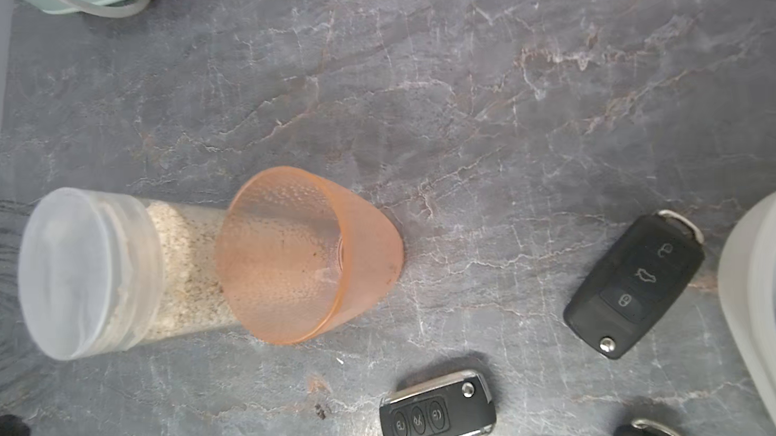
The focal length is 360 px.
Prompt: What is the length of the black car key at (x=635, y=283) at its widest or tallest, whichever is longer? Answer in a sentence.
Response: It's about 72 mm long.

